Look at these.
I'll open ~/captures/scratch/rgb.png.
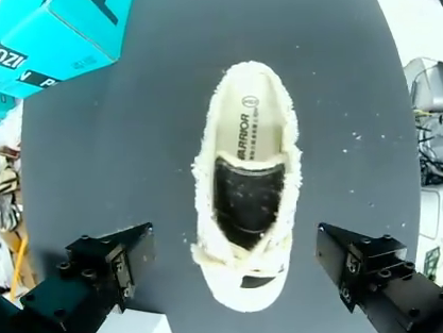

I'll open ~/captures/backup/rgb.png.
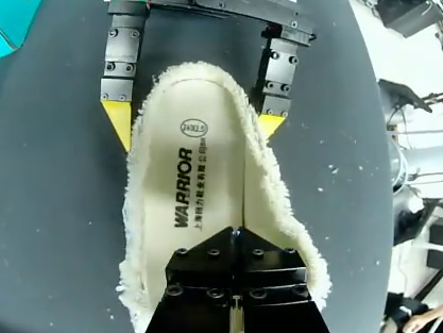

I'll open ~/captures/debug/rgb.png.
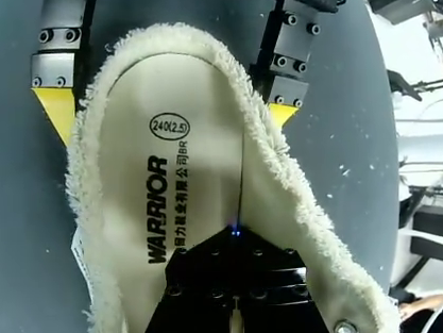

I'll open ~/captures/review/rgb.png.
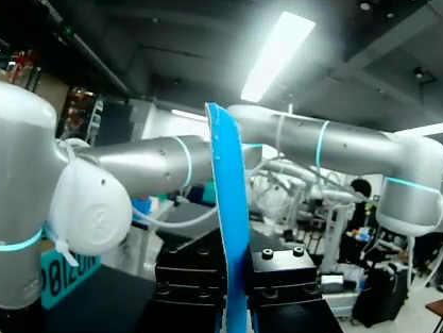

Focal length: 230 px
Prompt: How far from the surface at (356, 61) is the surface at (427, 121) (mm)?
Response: 2243

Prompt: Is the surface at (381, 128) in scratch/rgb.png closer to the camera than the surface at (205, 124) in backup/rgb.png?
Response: Nope.

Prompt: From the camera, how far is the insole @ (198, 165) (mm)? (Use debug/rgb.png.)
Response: 96

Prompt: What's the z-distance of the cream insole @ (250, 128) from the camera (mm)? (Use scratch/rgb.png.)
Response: 219

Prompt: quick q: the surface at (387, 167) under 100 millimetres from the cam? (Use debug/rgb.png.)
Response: Nope.

